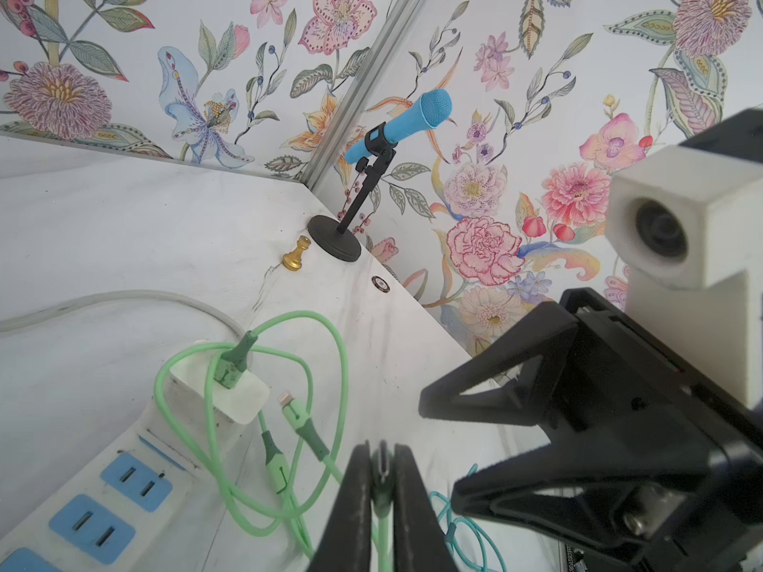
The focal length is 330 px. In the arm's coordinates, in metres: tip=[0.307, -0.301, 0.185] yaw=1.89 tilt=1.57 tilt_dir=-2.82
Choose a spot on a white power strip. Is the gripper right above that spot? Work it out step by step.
White power strip: pixel (97, 523)
Spot straight below the gripper: (384, 465)
Gap right in the image ≈ -0.067 m
Gap up in the image ≈ 0.027 m, ignoring height (the point only appears below the landing spot because of the viewpoint)
Image right, in the arm's axes = (cos(yaw), sin(yaw)) = (cos(1.89), sin(1.89)) = (-0.314, 0.949)
Image up, in the arm's axes = (-sin(yaw), cos(yaw)) = (-0.949, -0.314)
Move = gap right · image right + gap up · image up = -0.067 · (-0.314, 0.949) + 0.027 · (-0.949, -0.314) = (-0.005, -0.072) m
Goal = tip + move = (0.307, -0.301) + (-0.005, -0.072) = (0.302, -0.373) m
Length of the move = √((-0.005)² + (-0.072)²) = 0.072 m
Lined up (within 0.02 m)? 0.072 ≥ 0.02, so no
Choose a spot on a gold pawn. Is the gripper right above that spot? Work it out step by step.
Gold pawn: pixel (293, 258)
Spot straight below the gripper: (384, 465)
Gap right in the image ≈ -0.053 m
Gap up in the image ≈ 0.366 m
Image right, in the arm's axes = (cos(yaw), sin(yaw)) = (cos(1.89), sin(1.89)) = (-0.314, 0.949)
Image up, in the arm's axes = (-sin(yaw), cos(yaw)) = (-0.949, -0.314)
Move = gap right · image right + gap up · image up = -0.053 · (-0.314, 0.949) + 0.366 · (-0.949, -0.314) = (-0.331, -0.165) m
Goal = tip + move = (0.307, -0.301) + (-0.331, -0.165) = (-0.024, -0.466) m
Length of the move = √((-0.331)² + (-0.165)²) = 0.370 m
Lined up (within 0.02 m)? 0.370 ≥ 0.02, so no
